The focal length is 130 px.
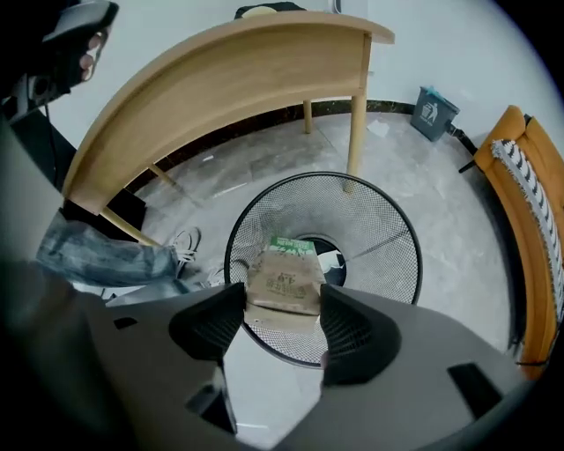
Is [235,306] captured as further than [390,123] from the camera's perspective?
No

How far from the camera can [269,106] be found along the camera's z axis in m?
0.169

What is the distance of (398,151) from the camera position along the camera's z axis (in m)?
0.498

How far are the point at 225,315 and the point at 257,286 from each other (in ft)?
0.094

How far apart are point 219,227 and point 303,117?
806 mm

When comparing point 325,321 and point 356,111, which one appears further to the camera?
point 356,111

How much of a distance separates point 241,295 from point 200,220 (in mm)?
555

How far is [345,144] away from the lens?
558 mm

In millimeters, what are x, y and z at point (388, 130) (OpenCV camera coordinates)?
(619, -550, 565)

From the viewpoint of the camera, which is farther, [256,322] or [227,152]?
[227,152]

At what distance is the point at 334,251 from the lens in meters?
0.352

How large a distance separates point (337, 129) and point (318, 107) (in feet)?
0.749

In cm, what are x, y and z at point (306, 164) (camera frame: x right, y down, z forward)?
(10.2, -26.1, 54.6)

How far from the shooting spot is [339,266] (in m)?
0.337

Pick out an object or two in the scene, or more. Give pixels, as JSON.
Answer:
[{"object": "black mesh trash bin", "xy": [388, 232]}, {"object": "wooden table", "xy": [220, 79]}]

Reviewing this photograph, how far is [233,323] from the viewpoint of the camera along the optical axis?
0.074m

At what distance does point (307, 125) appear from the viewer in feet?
2.002

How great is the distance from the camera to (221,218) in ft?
1.678
